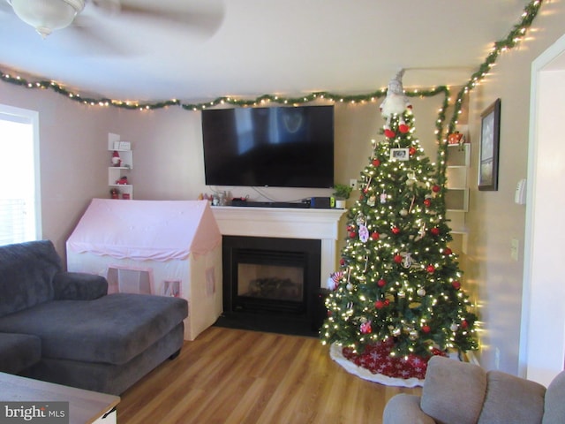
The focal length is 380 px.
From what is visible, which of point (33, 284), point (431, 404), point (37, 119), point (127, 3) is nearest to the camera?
point (431, 404)

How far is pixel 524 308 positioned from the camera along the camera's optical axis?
200 centimetres

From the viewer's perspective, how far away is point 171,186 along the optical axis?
179 inches

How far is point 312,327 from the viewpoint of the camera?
12.7 feet

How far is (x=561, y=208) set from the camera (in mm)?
1874

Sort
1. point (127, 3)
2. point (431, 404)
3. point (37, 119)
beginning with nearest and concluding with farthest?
point (431, 404) < point (127, 3) < point (37, 119)

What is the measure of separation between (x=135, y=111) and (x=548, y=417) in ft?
15.2

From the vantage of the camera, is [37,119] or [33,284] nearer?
[33,284]

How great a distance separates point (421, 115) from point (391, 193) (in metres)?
1.26

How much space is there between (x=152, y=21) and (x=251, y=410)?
8.31ft

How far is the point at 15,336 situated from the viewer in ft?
7.80

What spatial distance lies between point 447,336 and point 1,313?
10.9ft

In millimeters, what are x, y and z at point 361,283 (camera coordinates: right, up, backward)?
(649, -584, -3111)

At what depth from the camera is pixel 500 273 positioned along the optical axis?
2480mm

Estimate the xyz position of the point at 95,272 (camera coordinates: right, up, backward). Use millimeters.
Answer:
(-1844, -597, -3742)

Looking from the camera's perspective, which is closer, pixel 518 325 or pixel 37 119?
pixel 518 325

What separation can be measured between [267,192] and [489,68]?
7.75 feet

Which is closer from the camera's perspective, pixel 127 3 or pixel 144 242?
pixel 127 3

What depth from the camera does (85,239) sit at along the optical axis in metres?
3.79

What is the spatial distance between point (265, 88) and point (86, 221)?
91.2 inches

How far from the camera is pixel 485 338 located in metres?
2.78

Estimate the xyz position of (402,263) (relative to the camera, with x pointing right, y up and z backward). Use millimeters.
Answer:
(944, -407, -2988)

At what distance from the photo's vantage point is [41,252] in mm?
3258
